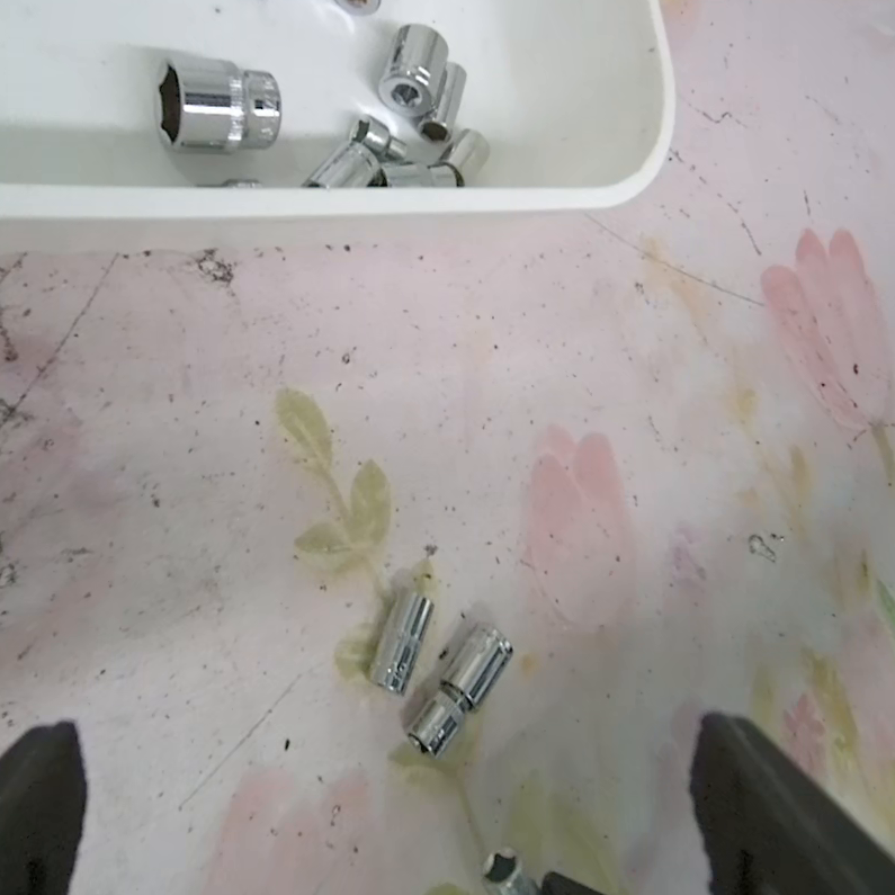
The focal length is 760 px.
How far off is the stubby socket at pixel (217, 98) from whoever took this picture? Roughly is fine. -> 21 cm
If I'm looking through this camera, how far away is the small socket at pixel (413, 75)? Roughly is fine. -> 25 cm
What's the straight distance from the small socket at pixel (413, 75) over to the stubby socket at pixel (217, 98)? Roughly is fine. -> 7 cm
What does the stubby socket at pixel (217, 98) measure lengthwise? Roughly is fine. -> 3 cm
